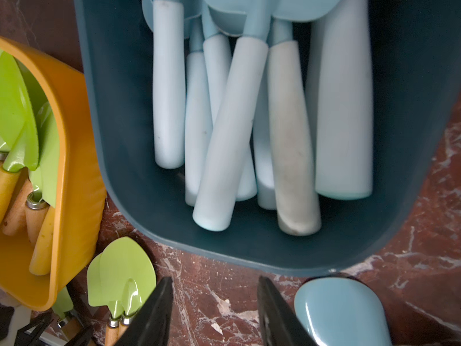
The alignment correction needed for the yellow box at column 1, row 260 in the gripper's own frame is 24.8 cm to the left and 9.6 cm down.
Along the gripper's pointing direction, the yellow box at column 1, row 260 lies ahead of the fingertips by 9.4 cm.
